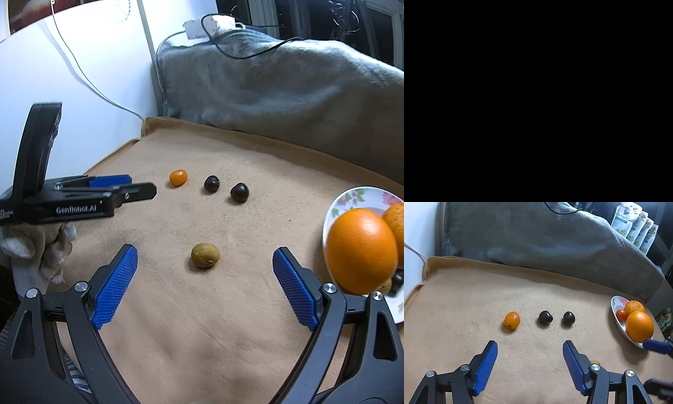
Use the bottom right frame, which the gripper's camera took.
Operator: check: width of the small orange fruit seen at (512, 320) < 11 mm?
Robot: no
